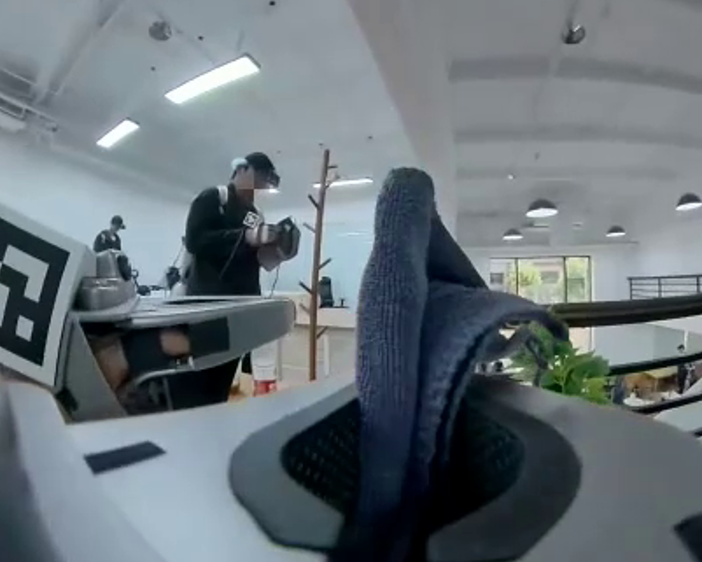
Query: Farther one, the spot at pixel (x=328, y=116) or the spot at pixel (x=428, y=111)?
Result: spot at pixel (x=328, y=116)
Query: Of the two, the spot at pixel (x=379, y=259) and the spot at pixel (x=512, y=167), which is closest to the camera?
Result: spot at pixel (x=379, y=259)
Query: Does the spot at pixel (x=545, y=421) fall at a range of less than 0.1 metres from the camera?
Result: yes
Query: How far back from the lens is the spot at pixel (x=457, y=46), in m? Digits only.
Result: 1.97
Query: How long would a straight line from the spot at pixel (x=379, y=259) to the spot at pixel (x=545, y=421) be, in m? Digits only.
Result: 0.07
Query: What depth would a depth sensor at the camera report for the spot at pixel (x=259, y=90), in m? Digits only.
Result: 2.97
